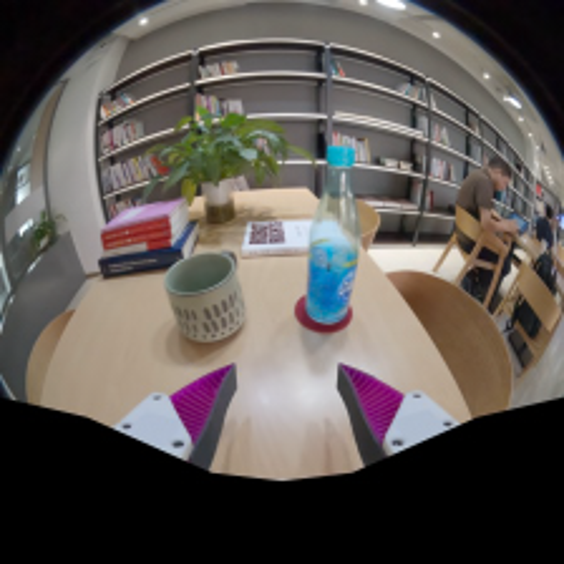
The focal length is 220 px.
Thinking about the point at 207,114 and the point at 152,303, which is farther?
the point at 207,114

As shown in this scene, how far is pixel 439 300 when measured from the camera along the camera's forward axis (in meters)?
0.425

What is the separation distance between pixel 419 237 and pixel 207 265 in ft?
8.828

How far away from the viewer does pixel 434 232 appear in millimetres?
2449

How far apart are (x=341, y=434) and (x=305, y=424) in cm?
3.9

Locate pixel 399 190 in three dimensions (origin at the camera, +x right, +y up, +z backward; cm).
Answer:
(131.3, 103.1, -208.2)

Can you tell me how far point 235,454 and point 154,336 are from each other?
0.692 feet

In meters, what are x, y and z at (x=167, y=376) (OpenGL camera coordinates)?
(-0.146, -0.120, -0.231)

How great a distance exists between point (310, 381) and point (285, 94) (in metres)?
2.133

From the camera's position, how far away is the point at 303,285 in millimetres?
383

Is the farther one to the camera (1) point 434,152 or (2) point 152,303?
(1) point 434,152

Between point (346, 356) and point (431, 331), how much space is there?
0.338 m

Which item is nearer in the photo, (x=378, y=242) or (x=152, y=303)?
(x=152, y=303)

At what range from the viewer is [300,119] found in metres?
1.576

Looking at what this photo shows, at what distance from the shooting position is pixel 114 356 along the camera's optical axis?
245 millimetres

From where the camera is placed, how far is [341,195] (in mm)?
212

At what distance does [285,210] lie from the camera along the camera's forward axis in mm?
721

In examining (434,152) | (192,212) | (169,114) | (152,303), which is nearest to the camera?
(152,303)

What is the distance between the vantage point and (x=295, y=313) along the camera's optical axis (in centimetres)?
32.5

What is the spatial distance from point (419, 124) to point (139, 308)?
2.676m

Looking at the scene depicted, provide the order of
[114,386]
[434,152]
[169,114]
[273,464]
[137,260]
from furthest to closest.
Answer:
[434,152]
[169,114]
[137,260]
[114,386]
[273,464]

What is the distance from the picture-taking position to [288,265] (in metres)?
0.436

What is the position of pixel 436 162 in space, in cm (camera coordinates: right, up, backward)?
(170.4, 131.5, -169.0)
